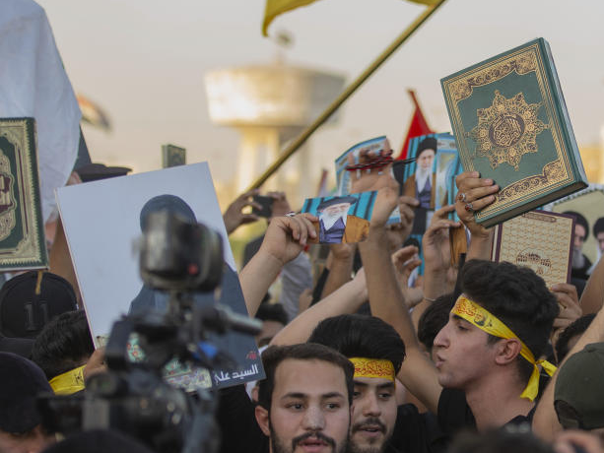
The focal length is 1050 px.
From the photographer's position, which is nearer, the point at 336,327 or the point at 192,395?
the point at 192,395

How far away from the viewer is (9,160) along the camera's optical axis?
15.8ft

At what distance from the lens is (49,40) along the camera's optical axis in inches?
246

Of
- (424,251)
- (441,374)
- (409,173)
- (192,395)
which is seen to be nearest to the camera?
(192,395)

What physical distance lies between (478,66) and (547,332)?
46.3 inches

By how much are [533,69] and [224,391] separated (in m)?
1.83

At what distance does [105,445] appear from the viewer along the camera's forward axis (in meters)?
1.75

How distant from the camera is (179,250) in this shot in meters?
1.97

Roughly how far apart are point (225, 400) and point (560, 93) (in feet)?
6.06

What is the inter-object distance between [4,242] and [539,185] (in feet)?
7.76

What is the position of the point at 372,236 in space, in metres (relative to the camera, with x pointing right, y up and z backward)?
(0.33, -0.05, -4.87)

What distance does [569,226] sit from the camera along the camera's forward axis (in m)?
5.31

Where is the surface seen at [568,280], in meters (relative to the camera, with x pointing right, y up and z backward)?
(1.30, -0.26, -5.24)

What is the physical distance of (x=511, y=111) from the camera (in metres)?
4.48

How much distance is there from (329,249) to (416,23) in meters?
1.46

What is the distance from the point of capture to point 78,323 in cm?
416

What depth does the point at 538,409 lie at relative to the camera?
3.80 metres

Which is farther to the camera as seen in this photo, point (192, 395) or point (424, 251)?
point (424, 251)

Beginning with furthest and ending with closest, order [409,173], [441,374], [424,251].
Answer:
[409,173] → [424,251] → [441,374]

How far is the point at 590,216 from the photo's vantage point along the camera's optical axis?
745 cm

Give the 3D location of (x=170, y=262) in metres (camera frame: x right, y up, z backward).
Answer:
(-0.25, -0.07, -1.97)

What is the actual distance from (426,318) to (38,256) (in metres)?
1.85

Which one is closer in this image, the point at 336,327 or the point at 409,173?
the point at 336,327
